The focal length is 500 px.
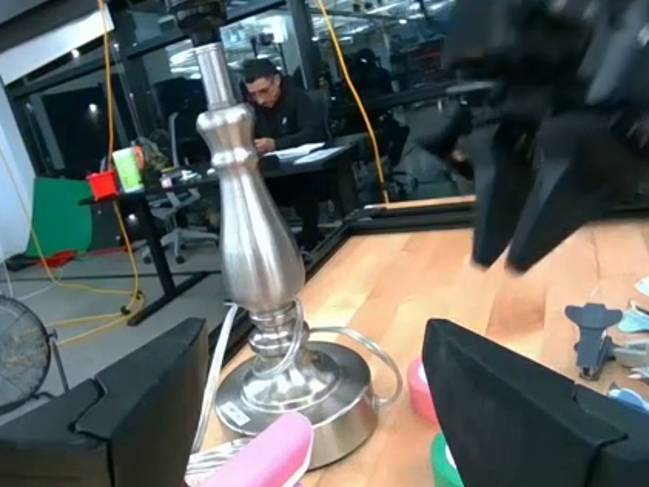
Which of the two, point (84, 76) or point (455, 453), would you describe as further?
point (84, 76)

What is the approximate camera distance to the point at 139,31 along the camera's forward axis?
13.280ft

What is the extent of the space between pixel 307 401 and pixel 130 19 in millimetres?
4481

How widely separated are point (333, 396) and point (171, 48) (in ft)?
13.743

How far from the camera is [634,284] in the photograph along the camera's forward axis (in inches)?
20.29

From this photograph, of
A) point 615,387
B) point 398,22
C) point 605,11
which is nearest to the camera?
point 605,11

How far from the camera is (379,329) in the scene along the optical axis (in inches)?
20.51

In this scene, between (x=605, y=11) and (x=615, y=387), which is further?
(x=615, y=387)

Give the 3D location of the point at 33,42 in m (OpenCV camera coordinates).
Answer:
(-2.682, -1.856, 4.324)

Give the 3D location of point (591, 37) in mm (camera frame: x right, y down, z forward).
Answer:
(128, -99, 258)

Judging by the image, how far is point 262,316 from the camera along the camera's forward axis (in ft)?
1.171

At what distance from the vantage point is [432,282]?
60.6cm

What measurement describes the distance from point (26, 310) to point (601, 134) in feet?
7.636

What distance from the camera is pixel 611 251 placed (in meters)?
0.594

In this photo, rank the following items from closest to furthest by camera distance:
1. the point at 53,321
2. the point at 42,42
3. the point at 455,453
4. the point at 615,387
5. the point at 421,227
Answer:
the point at 455,453 < the point at 615,387 < the point at 421,227 < the point at 53,321 < the point at 42,42

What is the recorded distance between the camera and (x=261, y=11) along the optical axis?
11.516 feet

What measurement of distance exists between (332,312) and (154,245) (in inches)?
106.64

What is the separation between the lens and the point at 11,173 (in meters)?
4.486

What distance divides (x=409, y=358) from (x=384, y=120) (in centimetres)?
319.8

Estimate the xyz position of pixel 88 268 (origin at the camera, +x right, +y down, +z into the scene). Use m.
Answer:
(-2.062, 0.222, 4.143)

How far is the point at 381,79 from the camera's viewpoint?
3.673 m

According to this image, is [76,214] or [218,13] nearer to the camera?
[218,13]

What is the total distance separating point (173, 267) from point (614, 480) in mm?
3895
